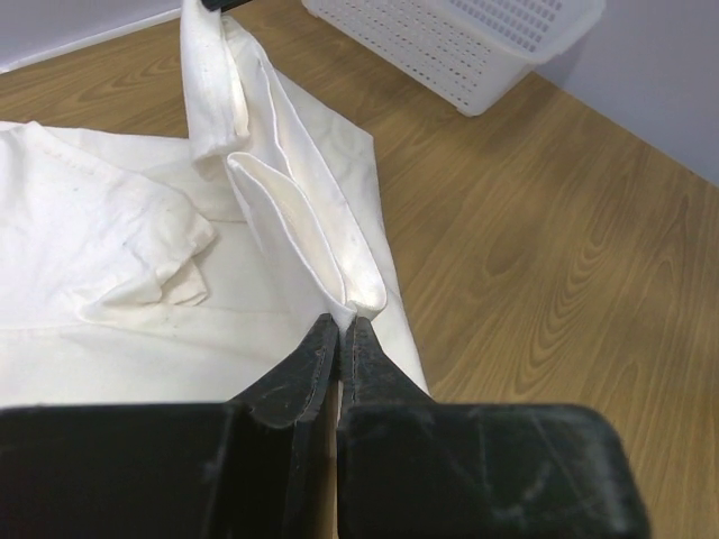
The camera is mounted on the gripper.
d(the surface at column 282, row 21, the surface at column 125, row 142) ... 28.5 cm
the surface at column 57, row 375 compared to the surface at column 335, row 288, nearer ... the surface at column 335, row 288
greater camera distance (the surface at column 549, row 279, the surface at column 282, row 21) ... the surface at column 282, row 21
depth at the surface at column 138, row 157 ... 35.8 cm
